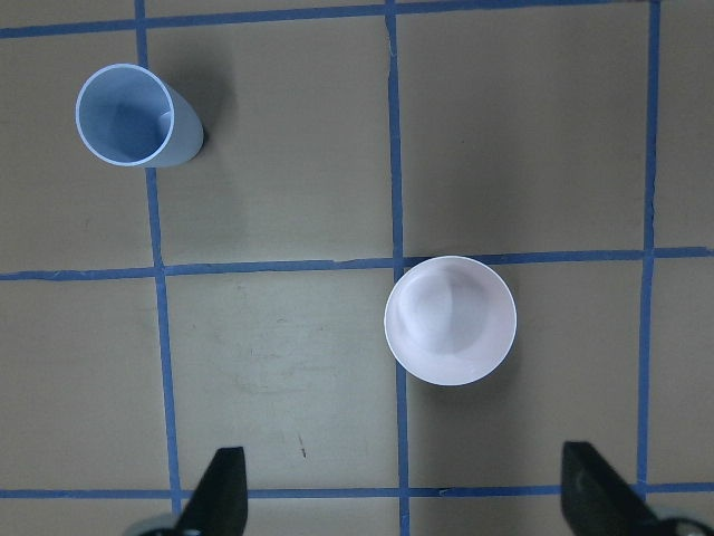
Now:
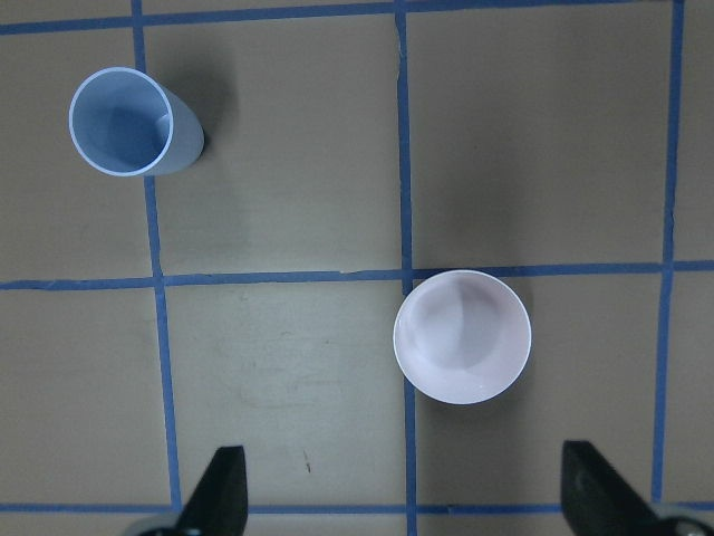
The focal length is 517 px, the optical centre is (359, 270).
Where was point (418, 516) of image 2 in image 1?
[411, 499]
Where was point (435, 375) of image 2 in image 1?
[426, 360]
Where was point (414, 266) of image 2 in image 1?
[405, 254]
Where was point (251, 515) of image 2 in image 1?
[249, 501]
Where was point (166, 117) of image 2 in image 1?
[168, 114]
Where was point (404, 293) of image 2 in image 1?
[395, 280]
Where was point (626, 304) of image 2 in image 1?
[609, 290]
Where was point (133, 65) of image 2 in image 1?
[136, 63]
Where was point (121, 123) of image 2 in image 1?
[124, 118]
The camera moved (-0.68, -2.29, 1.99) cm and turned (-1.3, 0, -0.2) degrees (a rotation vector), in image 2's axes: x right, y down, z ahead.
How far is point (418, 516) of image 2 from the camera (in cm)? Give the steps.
In image 1: (411, 499)
Lens distortion: small
With the camera's turn undone = (411, 499) rotated by (1.3, 0, 0.2) degrees = (410, 485)
Parallax in y = 485 - 516 = -31 px
Pixels from centre = 485 - 270 = 215 px
Depth = (focal length * move down - pixels from centre * move ahead) / parallax = (517 * (-2.29) - 215 * 1.99) / (-31) = (-1183.93 - 427.85) / (-31) = -1611.78 / (-31) = 52.0 cm
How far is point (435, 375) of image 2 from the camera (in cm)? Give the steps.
In image 1: (426, 360)
Lens distortion: small
With the camera's turn undone = (426, 360) rotated by (1.3, 0, 0.2) degrees = (425, 348)
Parallax in y = 348 - 375 = -27 px
Pixels from centre = 348 - 270 = 78 px
Depth = (focal length * move down - pixels from centre * move ahead) / parallax = (517 * (-2.29) - 78 * 1.99) / (-27) = (-1183.93 - 155.22) / (-27) = -1339.15 / (-27) = 49.6 cm
